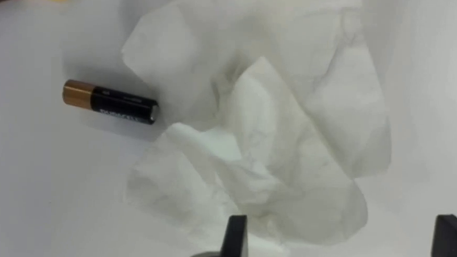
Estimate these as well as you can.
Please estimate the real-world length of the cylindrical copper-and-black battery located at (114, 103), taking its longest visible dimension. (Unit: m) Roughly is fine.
0.05m
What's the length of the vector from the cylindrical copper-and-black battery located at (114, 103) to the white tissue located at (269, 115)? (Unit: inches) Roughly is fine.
3in
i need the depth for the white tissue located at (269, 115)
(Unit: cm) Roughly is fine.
18cm
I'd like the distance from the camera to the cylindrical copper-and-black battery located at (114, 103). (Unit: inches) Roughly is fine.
8in
